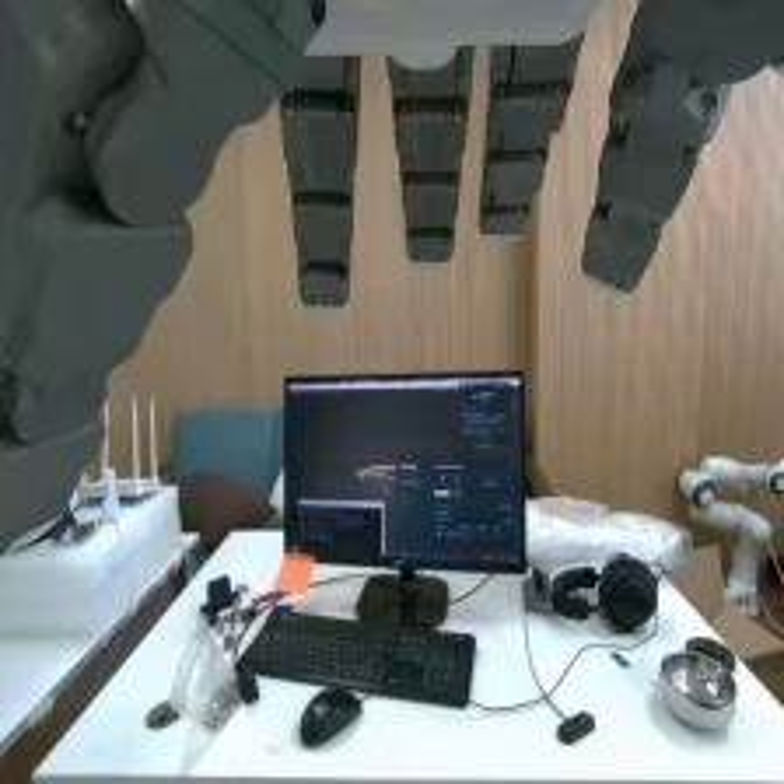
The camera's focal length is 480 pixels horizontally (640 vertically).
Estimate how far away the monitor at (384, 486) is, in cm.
106.8
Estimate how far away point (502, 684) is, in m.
0.862
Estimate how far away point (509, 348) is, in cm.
269.1
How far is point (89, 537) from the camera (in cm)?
107.1
